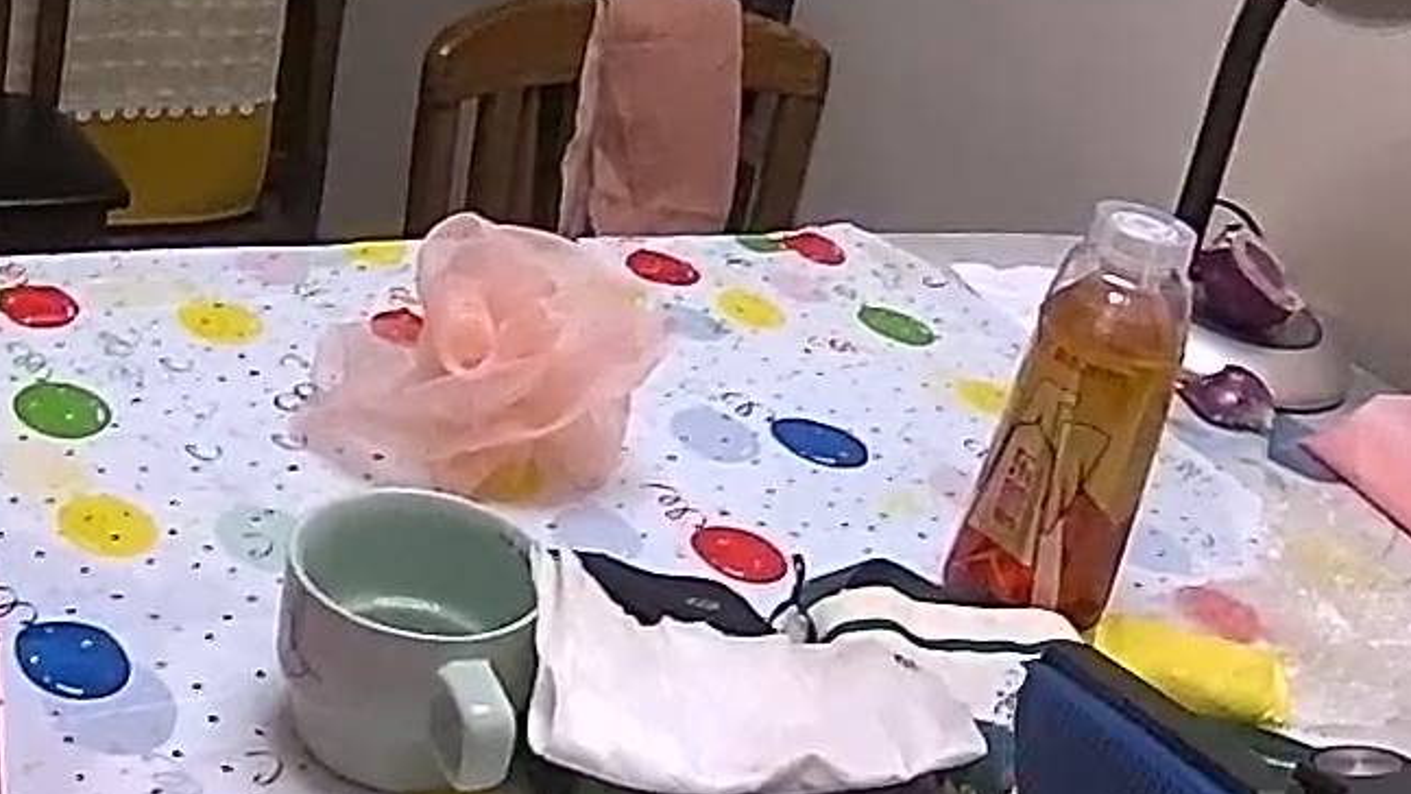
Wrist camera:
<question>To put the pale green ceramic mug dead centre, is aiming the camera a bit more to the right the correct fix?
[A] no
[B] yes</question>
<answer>A</answer>
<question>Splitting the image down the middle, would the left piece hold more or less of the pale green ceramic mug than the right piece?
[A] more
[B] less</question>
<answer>A</answer>
